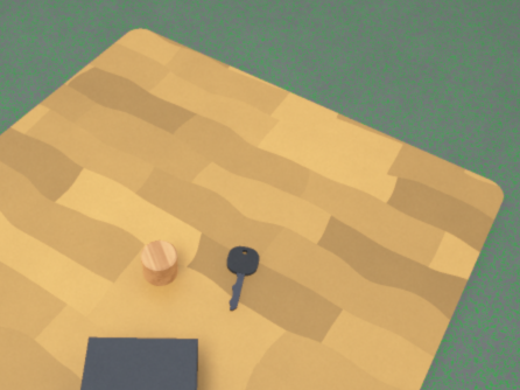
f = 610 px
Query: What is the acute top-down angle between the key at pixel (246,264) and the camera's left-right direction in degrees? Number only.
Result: 80
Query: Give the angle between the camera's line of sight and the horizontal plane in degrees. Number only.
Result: 51
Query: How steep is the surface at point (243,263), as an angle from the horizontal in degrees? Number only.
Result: 0
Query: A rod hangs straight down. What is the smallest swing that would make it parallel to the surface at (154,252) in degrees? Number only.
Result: 90
